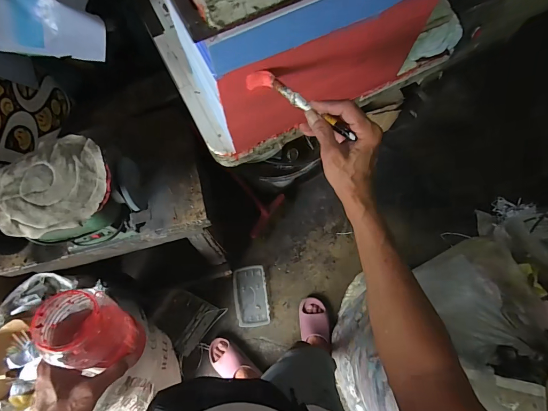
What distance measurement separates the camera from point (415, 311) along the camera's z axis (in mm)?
358

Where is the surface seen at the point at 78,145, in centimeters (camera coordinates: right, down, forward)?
(-36.5, -11.2, 58.5)

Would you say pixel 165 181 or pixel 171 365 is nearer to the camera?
pixel 165 181

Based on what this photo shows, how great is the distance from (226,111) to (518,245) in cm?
83.4

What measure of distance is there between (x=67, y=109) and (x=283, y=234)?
0.924 m

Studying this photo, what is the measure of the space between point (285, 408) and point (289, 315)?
0.919m

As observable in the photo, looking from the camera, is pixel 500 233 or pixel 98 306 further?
pixel 500 233

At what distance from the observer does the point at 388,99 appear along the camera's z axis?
1.210 m

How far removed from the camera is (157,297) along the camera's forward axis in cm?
131.9

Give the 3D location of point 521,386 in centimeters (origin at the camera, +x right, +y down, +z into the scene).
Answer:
(51.1, 37.3, 64.8)

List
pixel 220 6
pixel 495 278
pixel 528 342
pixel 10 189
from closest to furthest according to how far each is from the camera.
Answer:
pixel 220 6
pixel 10 189
pixel 528 342
pixel 495 278

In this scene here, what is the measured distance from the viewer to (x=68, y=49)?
2.009 feet

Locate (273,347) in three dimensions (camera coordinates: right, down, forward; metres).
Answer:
(-0.001, 0.601, 1.327)

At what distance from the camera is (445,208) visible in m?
1.479

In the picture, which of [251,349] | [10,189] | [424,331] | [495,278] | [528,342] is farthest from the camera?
[251,349]

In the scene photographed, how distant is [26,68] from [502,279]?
4.017ft

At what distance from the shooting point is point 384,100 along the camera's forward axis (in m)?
1.219

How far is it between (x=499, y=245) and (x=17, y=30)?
1153 mm

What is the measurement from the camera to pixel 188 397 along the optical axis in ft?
1.460

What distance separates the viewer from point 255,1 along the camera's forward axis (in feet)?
0.990

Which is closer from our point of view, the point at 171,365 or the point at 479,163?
the point at 171,365

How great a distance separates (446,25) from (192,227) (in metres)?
0.716

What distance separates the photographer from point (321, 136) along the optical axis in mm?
381
